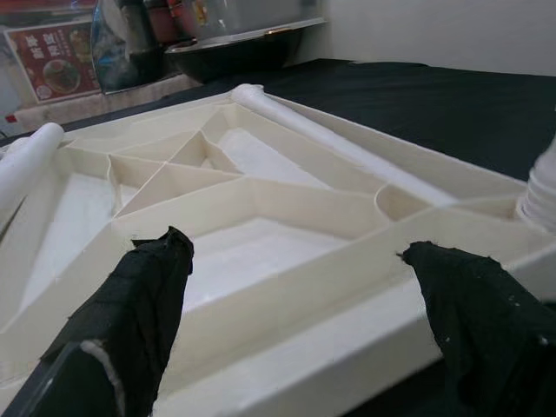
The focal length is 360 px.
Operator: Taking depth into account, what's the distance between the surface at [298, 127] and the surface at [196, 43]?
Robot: approx. 0.702 metres
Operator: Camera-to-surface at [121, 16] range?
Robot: approx. 0.932 metres
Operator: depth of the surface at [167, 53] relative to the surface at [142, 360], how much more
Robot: approx. 0.764 metres
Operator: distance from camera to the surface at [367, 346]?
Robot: approx. 0.109 metres
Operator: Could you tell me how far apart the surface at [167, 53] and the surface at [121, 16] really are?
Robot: approx. 0.236 metres
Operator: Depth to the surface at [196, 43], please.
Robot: approx. 0.863 metres
